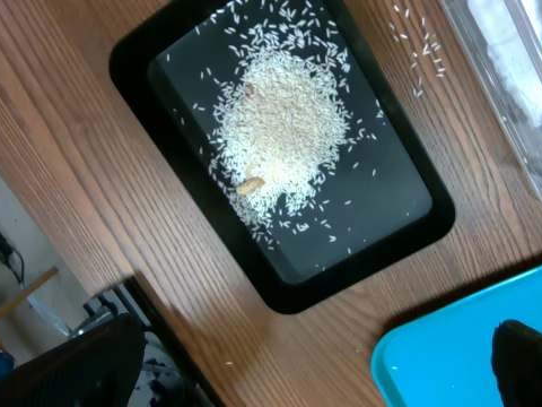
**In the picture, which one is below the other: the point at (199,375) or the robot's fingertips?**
the point at (199,375)

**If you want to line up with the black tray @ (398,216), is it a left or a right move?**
right

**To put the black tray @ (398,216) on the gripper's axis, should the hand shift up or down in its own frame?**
down

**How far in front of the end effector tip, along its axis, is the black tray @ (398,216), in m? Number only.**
0.236

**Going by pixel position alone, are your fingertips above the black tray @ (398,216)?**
no

